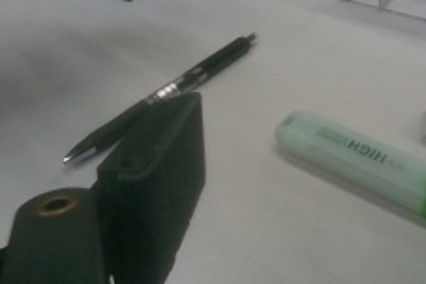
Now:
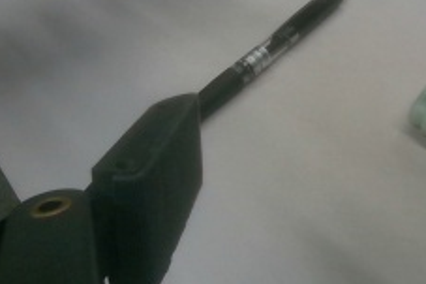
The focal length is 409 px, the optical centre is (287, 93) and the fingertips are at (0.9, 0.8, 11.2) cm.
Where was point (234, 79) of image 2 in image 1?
[143, 109]
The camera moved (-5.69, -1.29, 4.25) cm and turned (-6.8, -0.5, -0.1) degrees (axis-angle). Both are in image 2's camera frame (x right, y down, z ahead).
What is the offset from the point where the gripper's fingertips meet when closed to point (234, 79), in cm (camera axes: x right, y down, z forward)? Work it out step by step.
Match in image 1: (143, 109)
Lens distortion: small
Corrected for the turn = (143, 109) rotated by (6.8, 0.5, 0.1) degrees = (147, 60)
Disparity in x = 147 - 234 = -87 px
Pixels from centre = 147 - 287 = -140 px
Depth = (focal length * move right - pixels from centre * move ahead) / disparity = (409 * (-5.69) - (-140) * 4.25) / (-87) = (-2327.21 - (-595)) / (-87) = -1732.21 / (-87) = 19.9 cm
Right of the camera = (x - centre x) * depth / focal length = (234 - 287) * 19.9 / 409 = -2.6 cm
Down from the camera = (y - centre y) * depth / focal length = (79 - 93) * 19.9 / 409 = -0.7 cm
Offset = (right, down, depth) - fingertips = (-2.6, -0.7, 19.9) - (0.9, 0.8, 11.2) = (-3.5, -1.5, 8.7) cm
Between the fingers? no
